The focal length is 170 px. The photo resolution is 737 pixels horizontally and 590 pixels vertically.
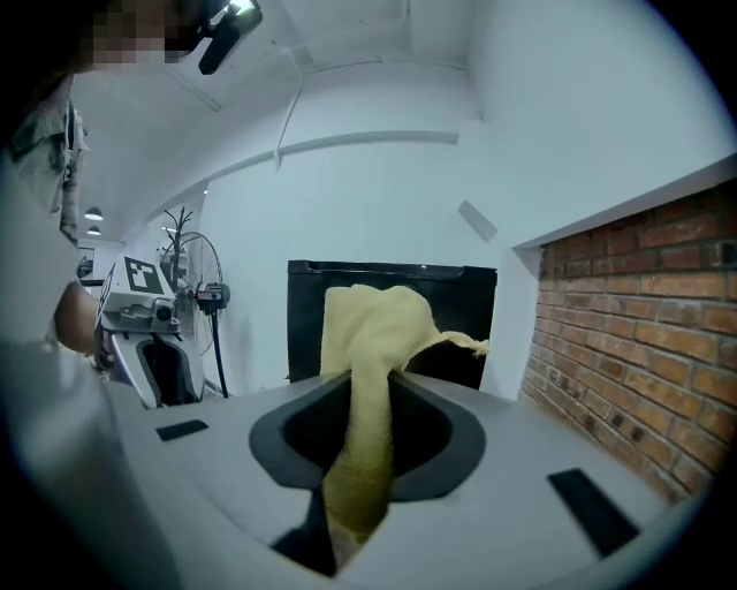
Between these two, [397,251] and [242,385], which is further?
[242,385]

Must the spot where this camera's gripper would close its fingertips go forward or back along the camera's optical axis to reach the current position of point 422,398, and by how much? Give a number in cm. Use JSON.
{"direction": "back", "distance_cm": 3.3}

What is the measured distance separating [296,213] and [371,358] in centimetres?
118.6

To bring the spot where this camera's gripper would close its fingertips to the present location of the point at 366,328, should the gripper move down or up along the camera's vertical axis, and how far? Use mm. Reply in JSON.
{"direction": "up", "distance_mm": 28}

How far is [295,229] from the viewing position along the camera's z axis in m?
1.036

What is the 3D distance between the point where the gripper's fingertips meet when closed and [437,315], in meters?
0.211

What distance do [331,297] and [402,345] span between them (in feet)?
0.214

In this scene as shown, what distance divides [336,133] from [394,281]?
1256mm

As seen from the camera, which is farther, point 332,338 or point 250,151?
point 250,151

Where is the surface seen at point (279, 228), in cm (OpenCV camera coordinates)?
(-61.9, -41.9, 106.0)

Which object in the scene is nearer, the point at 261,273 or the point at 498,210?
the point at 498,210

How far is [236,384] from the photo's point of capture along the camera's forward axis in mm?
1175

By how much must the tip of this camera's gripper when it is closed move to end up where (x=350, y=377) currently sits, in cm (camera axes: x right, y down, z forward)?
(-0.6, 0.0, -0.6)

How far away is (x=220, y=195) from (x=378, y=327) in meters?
1.975

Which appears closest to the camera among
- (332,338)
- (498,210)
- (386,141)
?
(332,338)

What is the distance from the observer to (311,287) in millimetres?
349

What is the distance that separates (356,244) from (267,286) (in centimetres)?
66.6

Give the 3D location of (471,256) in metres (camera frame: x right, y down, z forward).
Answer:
(0.538, -0.185, 0.853)

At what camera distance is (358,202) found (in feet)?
3.160

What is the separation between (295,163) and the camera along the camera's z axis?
1041 millimetres

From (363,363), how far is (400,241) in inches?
35.42

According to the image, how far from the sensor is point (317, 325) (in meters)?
0.350

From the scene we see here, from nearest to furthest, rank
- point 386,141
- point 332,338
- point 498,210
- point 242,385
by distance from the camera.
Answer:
point 332,338
point 498,210
point 386,141
point 242,385

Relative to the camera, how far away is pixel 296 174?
3.405 feet

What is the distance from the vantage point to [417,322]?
0.121 meters

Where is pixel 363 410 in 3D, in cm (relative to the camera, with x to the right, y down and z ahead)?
(-0.5, 7.4, 9.5)

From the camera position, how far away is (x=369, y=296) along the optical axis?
12.9cm
